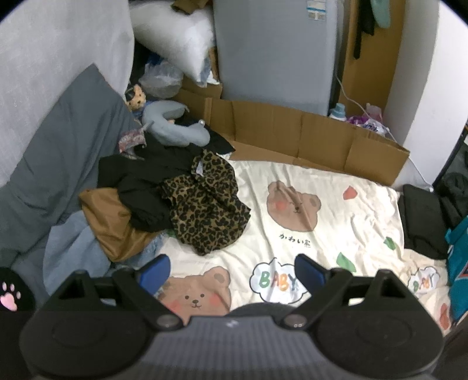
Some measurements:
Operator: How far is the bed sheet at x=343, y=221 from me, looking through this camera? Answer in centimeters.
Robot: The depth is 64.6 centimeters.
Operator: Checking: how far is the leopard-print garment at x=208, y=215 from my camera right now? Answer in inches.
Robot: I'd estimate 24.1 inches.
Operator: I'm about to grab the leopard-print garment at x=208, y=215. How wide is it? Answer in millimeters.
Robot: That'd be about 210 millimeters.
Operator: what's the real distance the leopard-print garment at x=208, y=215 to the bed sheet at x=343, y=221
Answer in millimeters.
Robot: Looks like 430 millimeters.
